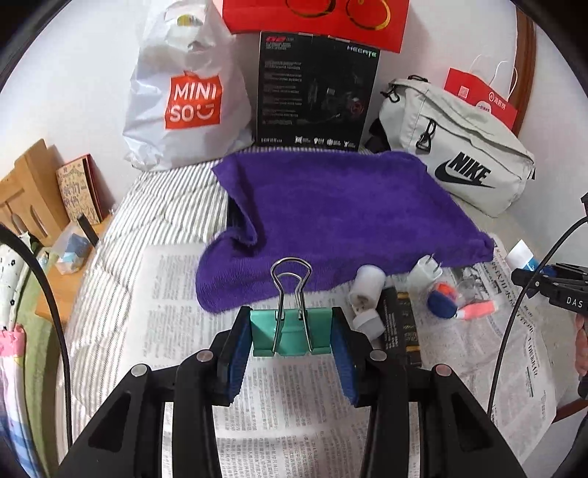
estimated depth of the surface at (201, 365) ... 67 mm
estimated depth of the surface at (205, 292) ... 183 mm
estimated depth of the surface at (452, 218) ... 280 mm
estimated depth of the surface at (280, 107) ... 343 mm
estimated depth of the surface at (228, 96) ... 261 mm
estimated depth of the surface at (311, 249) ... 237 mm
